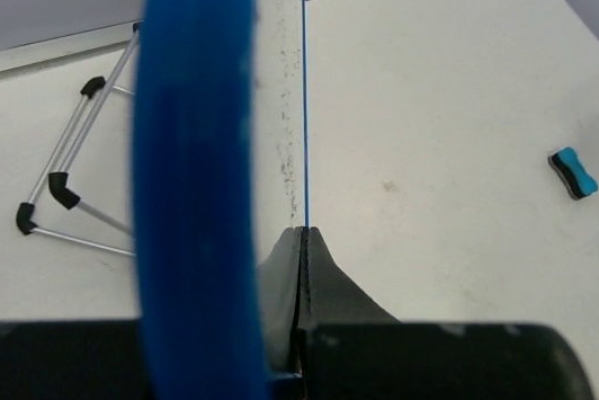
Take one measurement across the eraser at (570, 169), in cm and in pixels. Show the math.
Physical size ≈ 7.1 cm
Opposite edges: (558, 151), (588, 195)
Size in the image = sqrt((588 - 558)^2 + (195 - 151)^2) = 53 px
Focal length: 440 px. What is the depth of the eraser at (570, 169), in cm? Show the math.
Distance = focal length * physical size / size in the image = 440 * 7.1 / 53 = 58.9 cm
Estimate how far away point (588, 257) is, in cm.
57.5
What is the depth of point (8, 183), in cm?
35.7
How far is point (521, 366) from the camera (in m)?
0.030
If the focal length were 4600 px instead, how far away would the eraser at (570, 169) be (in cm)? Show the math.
Distance = focal length * physical size / size in the image = 4600 * 7.1 / 53 = 616.2 cm
